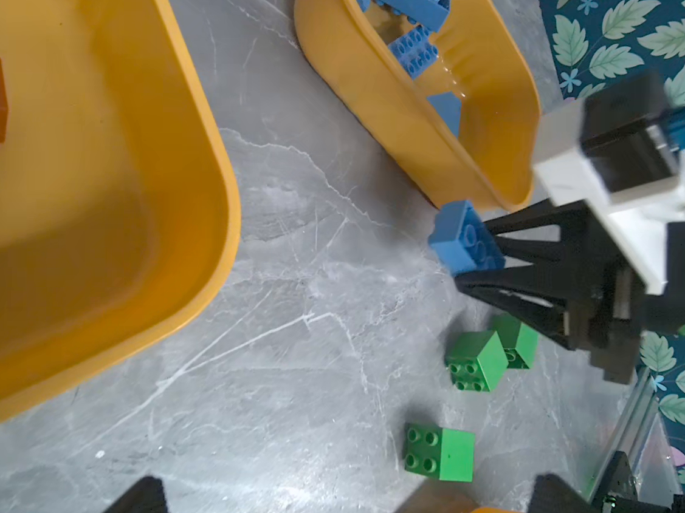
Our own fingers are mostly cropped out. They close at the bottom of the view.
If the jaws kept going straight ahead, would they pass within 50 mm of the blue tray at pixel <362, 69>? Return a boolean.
False
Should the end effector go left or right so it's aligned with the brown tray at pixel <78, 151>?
Left
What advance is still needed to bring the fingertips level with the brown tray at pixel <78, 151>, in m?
About 0.13 m
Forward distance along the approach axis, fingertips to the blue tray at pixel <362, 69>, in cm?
About 23 cm
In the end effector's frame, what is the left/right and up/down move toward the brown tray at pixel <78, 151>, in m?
Left 0.12 m and up 0.05 m
